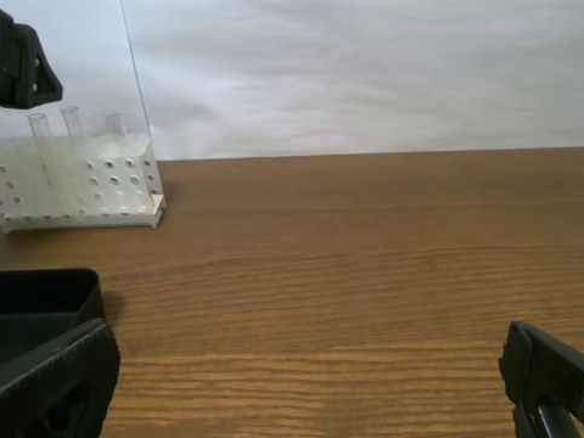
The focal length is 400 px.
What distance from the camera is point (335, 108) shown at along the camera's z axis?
593mm

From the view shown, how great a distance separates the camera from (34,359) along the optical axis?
0.078 meters

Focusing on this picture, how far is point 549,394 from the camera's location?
76 millimetres

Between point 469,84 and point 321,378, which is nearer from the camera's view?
point 321,378

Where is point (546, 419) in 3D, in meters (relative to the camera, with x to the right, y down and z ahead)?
(0.053, 0.042, 0.079)

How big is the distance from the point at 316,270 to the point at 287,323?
74 mm

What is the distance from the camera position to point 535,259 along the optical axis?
0.386 meters

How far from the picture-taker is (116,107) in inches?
23.25

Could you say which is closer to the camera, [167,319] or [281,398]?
[281,398]

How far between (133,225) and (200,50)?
258mm

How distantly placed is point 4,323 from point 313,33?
0.476 metres

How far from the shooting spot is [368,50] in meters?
0.550

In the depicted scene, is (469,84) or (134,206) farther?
(469,84)

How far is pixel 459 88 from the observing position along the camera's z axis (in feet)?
1.895

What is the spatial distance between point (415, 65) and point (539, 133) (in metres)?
0.241

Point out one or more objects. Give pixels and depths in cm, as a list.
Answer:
- tray (6, 305): 34.0 cm

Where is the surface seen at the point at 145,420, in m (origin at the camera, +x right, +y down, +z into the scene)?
(-0.096, 0.132, 0.262)

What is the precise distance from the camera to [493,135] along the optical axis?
61.7 cm
